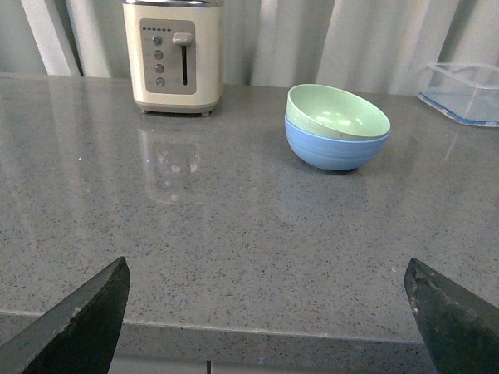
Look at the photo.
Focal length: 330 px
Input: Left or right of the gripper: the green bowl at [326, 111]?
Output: right
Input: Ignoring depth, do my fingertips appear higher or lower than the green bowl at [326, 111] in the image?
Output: lower
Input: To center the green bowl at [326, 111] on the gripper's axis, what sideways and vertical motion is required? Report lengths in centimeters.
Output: 12.8 right and 6.0 down
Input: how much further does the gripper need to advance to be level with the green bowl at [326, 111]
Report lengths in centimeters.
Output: 40.3
